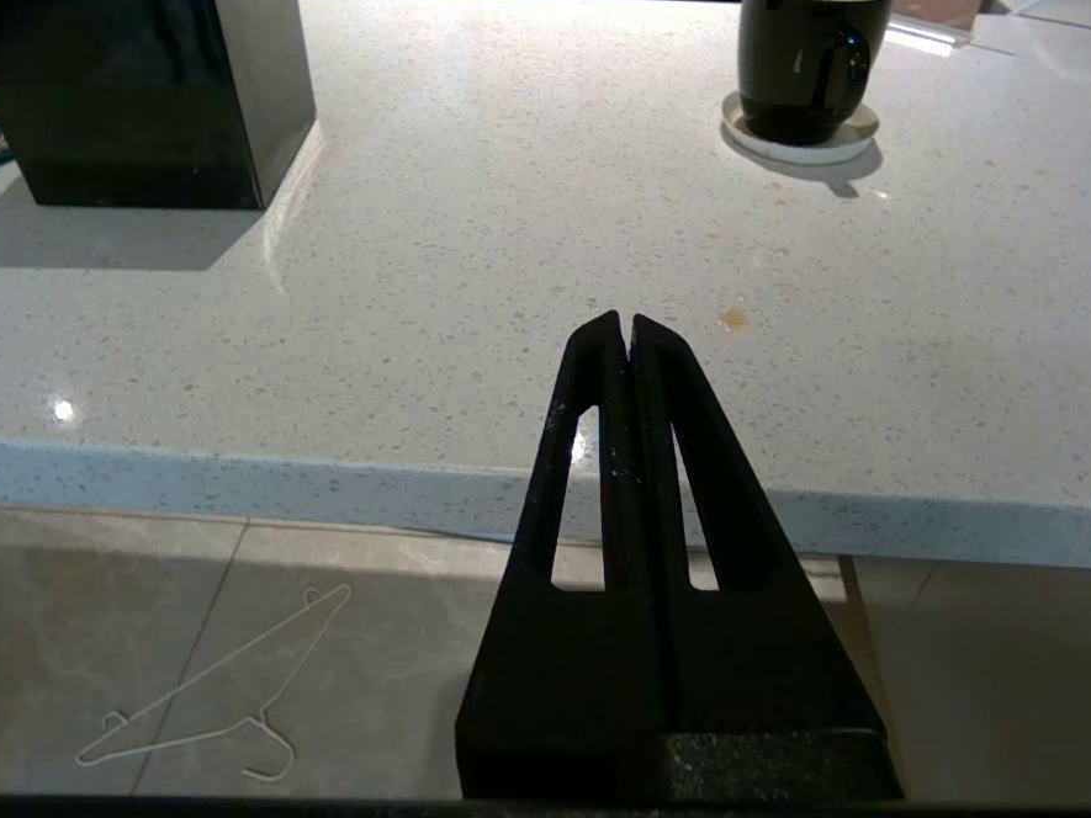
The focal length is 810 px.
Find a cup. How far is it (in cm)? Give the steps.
Pixel: (816, 0)
Edges: (738, 38), (874, 61)
Size in pixels = √((874 − 738)² + (61 − 38)²) = 138 px
Physical size ≈ 8.6 cm
Depth = focal length × physical size / size in pixels = 810 × 8.6 / 138 = 50.5 cm
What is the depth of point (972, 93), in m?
0.622
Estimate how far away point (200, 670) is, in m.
1.157
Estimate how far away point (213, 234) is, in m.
0.448
